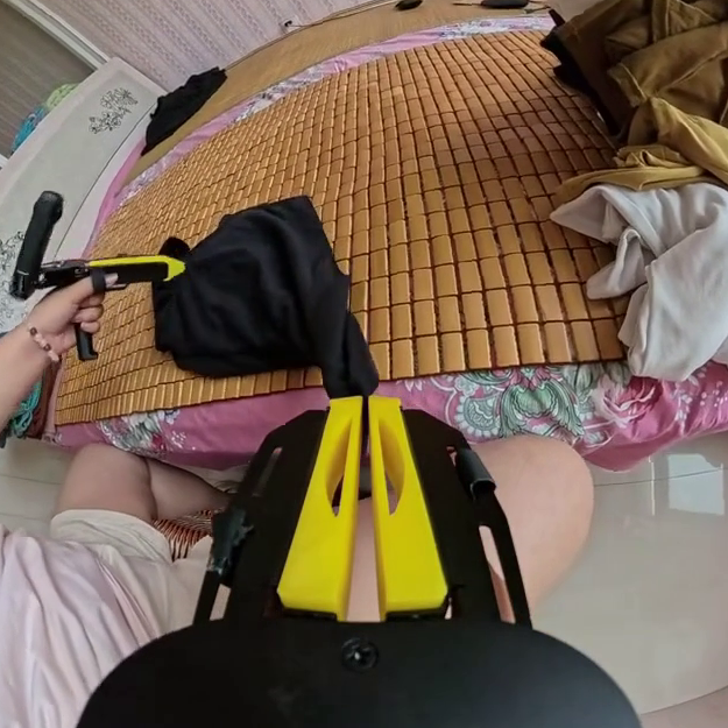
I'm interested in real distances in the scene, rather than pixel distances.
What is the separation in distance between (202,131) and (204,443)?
1.117m

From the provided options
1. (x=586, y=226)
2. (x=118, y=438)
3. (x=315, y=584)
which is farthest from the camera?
(x=118, y=438)

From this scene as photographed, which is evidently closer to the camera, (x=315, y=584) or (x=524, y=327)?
(x=315, y=584)

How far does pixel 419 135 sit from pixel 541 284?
0.332 meters

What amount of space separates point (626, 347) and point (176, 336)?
0.550 m

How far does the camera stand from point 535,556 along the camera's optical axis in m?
0.193

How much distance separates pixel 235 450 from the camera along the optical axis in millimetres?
426

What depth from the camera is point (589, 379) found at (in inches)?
10.26

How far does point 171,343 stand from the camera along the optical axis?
44.2 cm

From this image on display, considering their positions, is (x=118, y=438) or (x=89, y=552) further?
(x=118, y=438)

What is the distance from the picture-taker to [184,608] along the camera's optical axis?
0.682 feet

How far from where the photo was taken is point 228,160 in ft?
2.276

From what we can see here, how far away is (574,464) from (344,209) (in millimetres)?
425

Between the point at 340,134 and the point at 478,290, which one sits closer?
the point at 478,290

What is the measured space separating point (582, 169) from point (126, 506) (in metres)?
0.804

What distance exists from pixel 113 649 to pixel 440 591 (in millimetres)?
270

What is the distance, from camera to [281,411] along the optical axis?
37.9cm

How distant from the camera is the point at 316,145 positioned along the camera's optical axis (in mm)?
558

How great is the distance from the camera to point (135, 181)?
106.4cm

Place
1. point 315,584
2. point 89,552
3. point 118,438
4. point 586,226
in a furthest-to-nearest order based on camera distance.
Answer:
point 118,438, point 586,226, point 89,552, point 315,584

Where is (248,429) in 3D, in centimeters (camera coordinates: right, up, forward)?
(-15.0, -8.3, 40.3)

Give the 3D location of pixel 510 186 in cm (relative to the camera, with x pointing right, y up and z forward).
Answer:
(18.1, 22.3, 35.5)

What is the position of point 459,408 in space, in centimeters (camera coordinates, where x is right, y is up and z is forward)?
(9.2, -4.1, 30.6)
